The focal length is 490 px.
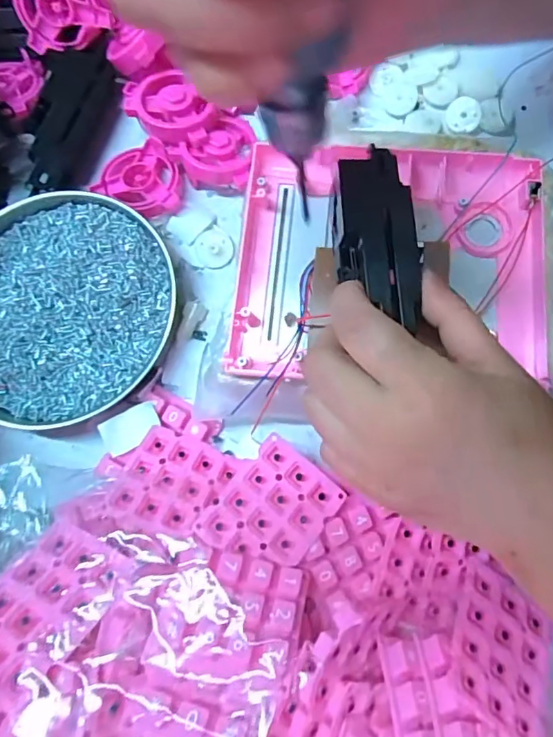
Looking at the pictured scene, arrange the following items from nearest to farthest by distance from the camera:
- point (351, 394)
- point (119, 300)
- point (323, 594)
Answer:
1. point (351, 394)
2. point (323, 594)
3. point (119, 300)

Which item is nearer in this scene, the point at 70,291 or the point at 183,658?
the point at 183,658

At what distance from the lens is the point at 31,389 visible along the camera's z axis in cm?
30.1

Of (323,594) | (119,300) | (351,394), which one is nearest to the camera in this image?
(351,394)

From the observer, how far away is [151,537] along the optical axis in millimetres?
253

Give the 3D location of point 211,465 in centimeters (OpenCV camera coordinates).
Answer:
(-3.2, 4.9, 27.9)

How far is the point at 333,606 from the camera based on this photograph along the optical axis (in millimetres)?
250

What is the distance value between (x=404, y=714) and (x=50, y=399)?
9.14 inches

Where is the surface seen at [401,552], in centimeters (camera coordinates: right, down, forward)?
(6.5, 9.1, 25.6)

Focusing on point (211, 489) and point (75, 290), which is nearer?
point (211, 489)

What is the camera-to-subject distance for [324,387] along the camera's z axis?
8.22 inches

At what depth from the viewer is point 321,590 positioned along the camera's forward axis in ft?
0.83

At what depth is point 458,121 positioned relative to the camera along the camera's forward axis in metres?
0.29

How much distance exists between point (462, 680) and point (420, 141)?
0.26 meters

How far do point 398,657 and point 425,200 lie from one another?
0.22 metres

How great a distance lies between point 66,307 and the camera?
0.30m

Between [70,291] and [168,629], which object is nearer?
[168,629]

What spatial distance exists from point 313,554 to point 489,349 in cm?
13.1

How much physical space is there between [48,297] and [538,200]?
0.28 m

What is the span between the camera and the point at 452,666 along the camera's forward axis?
213 mm

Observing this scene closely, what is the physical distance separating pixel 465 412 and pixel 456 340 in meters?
0.04

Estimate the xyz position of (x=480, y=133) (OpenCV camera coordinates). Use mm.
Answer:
(133, -155, 290)

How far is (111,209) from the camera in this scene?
0.995 feet
